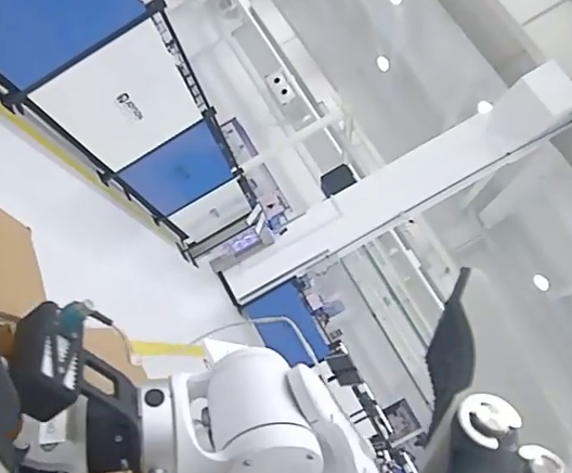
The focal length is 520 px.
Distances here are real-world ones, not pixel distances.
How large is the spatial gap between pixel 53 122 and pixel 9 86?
45.4cm

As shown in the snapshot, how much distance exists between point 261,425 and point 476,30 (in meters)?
6.535

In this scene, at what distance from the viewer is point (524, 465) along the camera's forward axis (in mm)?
86

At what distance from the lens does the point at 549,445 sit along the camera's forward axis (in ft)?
0.301

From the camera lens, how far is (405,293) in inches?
305.22

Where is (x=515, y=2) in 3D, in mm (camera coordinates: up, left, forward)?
(2294, -2230, 5431)

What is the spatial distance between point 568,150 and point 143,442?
6564mm

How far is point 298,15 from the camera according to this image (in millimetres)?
7617

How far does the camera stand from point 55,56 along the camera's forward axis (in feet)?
9.187

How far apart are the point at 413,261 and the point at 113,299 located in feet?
18.394

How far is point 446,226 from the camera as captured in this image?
7808mm

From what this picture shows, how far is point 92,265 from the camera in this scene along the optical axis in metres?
2.914

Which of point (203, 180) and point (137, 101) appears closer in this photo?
point (137, 101)

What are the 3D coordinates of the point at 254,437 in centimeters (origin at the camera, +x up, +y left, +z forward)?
(-13.9, 2.1, 35.4)

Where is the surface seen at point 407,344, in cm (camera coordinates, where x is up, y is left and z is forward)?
(-151.5, -169.3, 755.7)

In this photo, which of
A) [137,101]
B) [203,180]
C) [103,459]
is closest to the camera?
[103,459]

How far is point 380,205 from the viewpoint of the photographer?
6.143 m

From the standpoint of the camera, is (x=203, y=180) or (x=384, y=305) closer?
(x=203, y=180)

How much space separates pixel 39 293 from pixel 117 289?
2.733m

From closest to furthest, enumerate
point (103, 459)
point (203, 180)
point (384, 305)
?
point (103, 459)
point (203, 180)
point (384, 305)

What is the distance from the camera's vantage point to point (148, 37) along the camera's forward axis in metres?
3.111

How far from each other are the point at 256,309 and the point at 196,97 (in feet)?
11.076

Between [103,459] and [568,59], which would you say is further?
[568,59]
